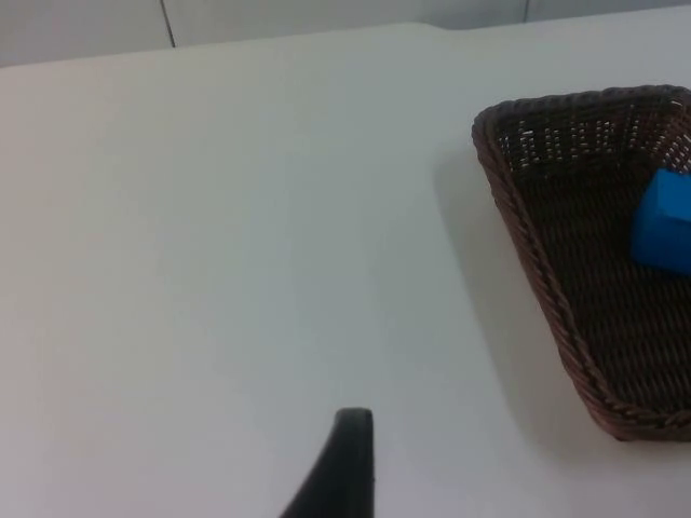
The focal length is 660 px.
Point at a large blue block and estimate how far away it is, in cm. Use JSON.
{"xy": [664, 221], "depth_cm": 45.7}
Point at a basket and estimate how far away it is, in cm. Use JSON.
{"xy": [540, 271], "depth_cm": 42.3}
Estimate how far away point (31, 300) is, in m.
0.51
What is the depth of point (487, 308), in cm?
48.8
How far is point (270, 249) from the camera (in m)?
0.53
